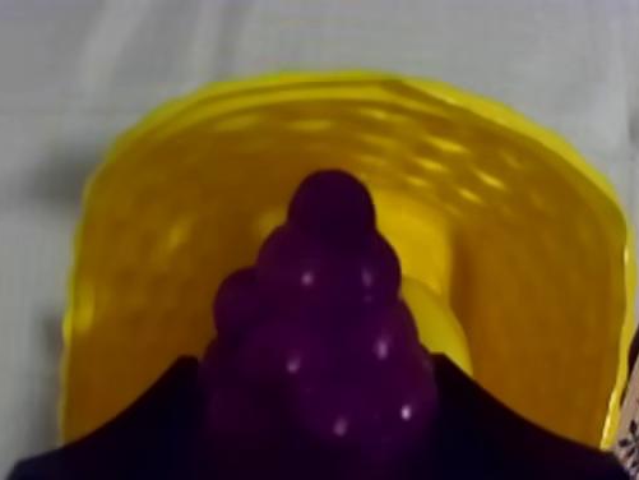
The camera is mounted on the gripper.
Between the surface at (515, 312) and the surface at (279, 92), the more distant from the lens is the surface at (515, 312).
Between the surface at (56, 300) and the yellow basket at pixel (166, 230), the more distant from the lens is the surface at (56, 300).
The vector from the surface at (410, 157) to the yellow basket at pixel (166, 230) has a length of 110 mm.
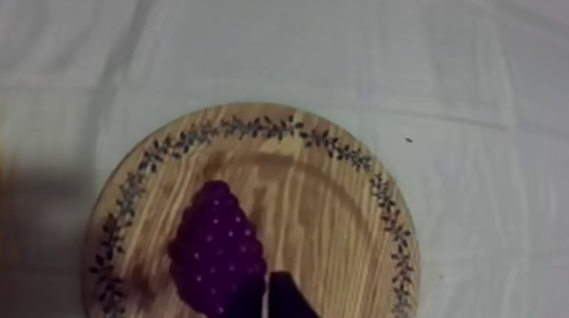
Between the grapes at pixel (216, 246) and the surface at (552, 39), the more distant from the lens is the surface at (552, 39).
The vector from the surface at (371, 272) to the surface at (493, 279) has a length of 188 mm.
